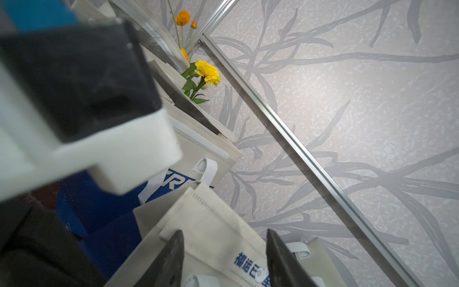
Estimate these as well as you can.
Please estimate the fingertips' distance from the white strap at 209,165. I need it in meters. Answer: 0.182 m
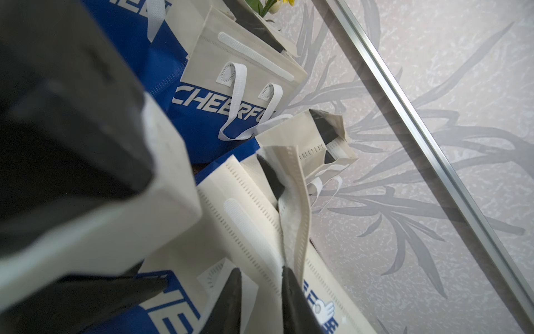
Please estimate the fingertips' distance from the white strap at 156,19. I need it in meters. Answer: 0.328 m
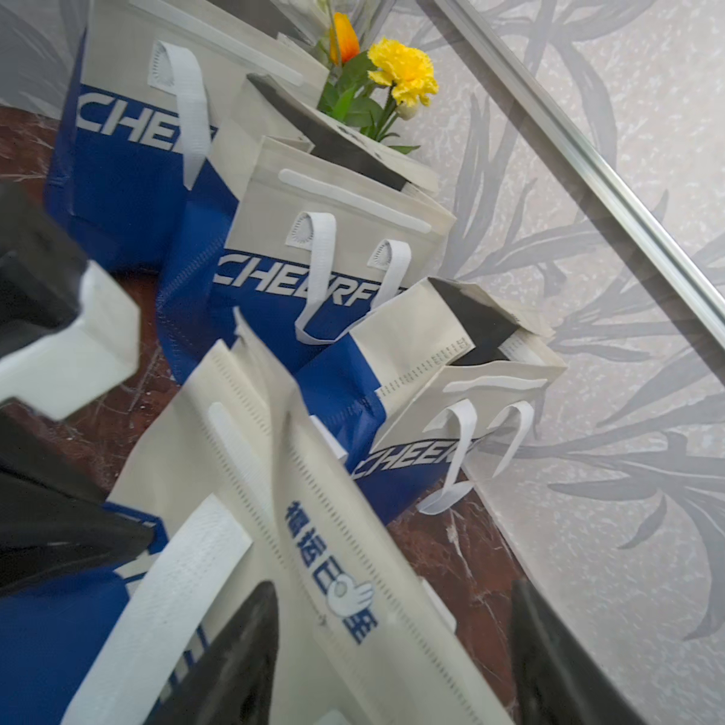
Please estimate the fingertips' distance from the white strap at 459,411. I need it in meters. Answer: 0.202 m
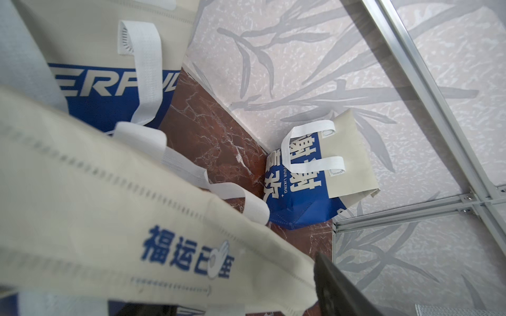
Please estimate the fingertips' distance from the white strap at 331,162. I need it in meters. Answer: 0.299 m
